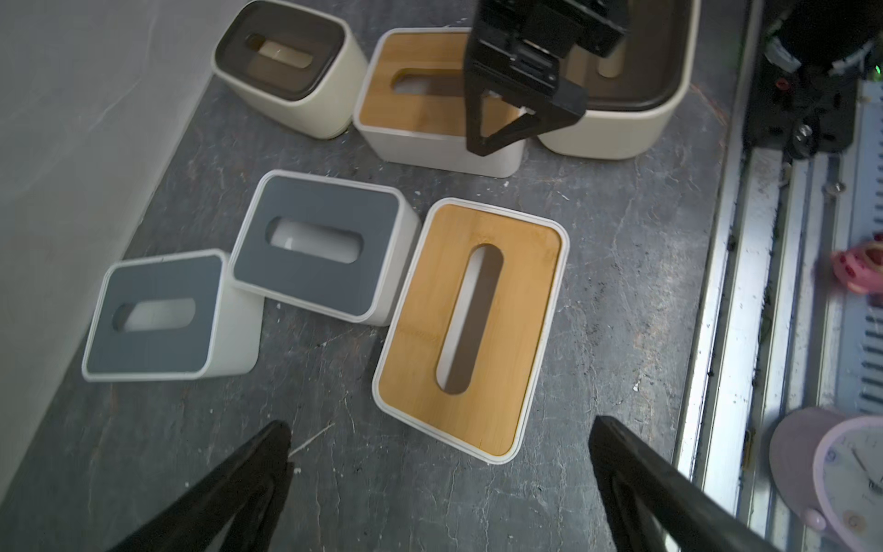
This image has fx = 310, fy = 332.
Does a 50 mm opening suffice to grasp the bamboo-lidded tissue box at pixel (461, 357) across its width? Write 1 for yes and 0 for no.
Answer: 0
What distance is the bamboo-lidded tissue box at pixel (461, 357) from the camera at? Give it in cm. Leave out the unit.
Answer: 24.2
